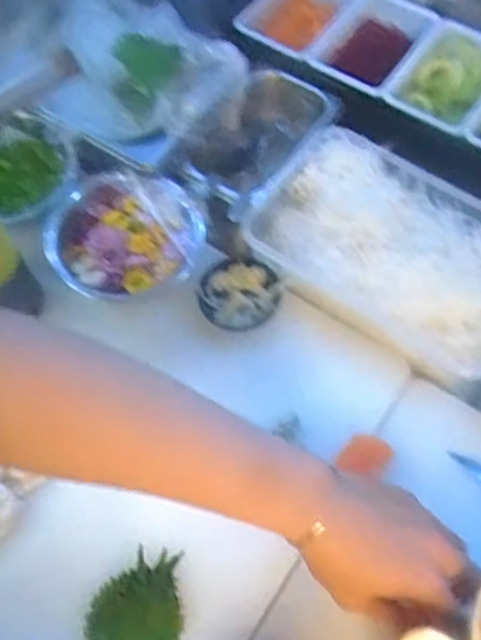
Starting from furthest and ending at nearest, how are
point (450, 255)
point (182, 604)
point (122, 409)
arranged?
1. point (450, 255)
2. point (182, 604)
3. point (122, 409)

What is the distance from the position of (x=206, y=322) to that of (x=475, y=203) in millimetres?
280

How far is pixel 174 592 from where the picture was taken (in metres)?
0.531

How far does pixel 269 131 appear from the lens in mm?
724

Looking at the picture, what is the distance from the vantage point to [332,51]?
0.739m

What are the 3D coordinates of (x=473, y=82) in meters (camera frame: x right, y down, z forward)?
(0.249, -0.255, 0.734)

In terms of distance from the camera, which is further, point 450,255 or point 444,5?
point 444,5

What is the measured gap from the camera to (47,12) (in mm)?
767

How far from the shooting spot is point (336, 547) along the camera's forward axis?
468 mm

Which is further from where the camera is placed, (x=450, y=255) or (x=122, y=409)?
(x=450, y=255)

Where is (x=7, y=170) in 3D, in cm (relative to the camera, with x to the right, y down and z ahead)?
(-22.3, -14.3, 66.0)

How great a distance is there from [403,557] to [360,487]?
0.055 m

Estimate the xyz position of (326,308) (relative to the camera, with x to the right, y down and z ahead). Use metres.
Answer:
(0.077, -0.011, 0.626)

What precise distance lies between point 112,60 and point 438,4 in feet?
1.201

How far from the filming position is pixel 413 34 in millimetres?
751

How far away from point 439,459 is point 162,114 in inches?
15.68

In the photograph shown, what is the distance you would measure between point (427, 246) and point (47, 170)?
0.366 meters

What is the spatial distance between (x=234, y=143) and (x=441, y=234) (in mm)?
227

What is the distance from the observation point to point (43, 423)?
355 mm

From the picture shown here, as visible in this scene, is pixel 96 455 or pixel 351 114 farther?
pixel 351 114

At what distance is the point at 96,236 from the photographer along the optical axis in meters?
0.623

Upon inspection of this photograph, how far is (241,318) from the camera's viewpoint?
2.087 feet

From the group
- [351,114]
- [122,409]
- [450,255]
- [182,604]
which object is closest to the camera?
[122,409]
